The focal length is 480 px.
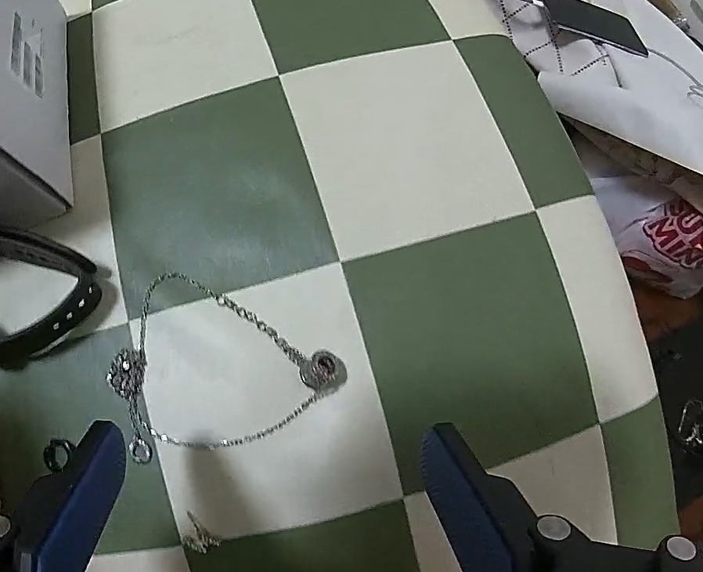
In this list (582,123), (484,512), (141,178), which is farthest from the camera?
(582,123)

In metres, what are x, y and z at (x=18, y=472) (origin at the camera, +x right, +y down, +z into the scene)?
(-0.123, 0.070, 0.140)

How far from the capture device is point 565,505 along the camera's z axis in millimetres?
148

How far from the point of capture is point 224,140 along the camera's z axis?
170 millimetres

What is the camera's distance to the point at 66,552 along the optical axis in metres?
0.064

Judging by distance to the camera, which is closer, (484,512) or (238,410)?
(484,512)

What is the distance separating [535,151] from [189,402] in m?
0.157

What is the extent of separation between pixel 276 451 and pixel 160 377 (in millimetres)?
46

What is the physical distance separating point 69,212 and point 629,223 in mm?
584

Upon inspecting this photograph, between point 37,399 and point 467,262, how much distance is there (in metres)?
0.163

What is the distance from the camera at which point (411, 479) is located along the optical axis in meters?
0.148

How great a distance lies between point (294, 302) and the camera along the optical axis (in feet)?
0.520

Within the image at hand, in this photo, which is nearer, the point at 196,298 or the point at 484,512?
the point at 484,512

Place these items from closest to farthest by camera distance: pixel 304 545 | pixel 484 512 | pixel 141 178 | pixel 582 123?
pixel 484 512 → pixel 304 545 → pixel 141 178 → pixel 582 123

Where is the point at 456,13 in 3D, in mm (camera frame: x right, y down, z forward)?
(51, -121, 189)

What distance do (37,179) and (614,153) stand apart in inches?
22.82

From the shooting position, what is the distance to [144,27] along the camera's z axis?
18.3cm

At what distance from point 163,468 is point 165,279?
0.066m

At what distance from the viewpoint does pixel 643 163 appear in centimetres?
46.8

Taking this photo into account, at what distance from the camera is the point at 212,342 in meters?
0.154

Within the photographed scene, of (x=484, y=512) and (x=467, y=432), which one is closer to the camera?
(x=484, y=512)

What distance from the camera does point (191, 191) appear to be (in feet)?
0.543

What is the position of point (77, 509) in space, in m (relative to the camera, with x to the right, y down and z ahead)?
(-0.049, 0.041, 0.071)
